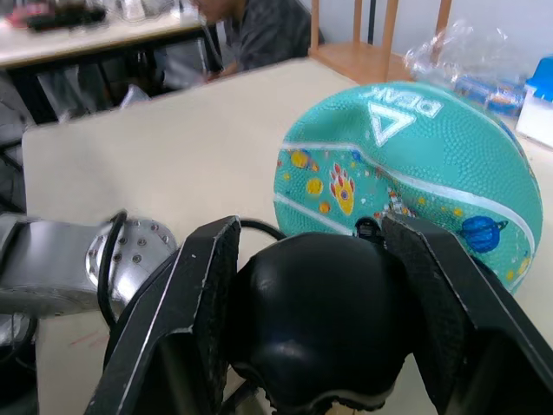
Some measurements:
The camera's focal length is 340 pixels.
Prompt: Give me the depth of the surface at (41,227). I need it in centimeters. Return JSON.
Response: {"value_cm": 22.2}

Prompt: What depth does the camera see the surface at (464,157) at, in centimeters? Return JSON.
Response: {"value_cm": 16.2}

Prompt: How long would a straight line from the surface at (314,69) to the surface at (41,227) be, in centimeters? Return JSON.
Response: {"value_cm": 71.3}

Prompt: Looking at this photo, what's the depth of the surface at (314,69), in centimeters? Return JSON.
Response: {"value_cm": 80.1}

